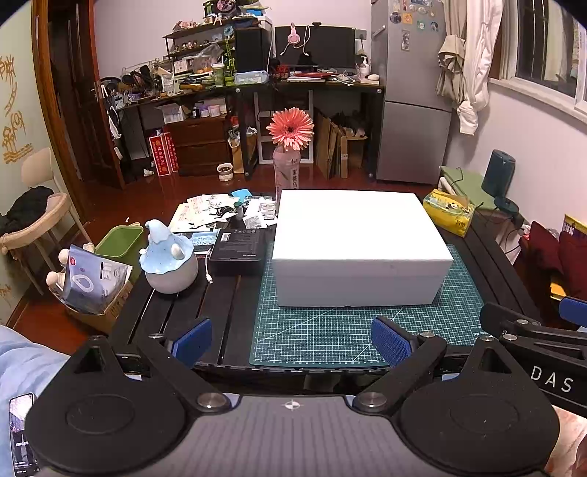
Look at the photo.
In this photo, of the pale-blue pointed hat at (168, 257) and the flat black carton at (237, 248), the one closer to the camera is the pale-blue pointed hat.
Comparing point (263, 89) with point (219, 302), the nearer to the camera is point (219, 302).
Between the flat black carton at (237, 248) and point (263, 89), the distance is 1.5 m.
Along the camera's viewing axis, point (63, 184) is 1.4 m out.
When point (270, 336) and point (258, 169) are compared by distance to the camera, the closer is point (270, 336).
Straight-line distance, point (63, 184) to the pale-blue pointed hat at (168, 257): 1.8 m.
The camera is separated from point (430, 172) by 1.8 m.
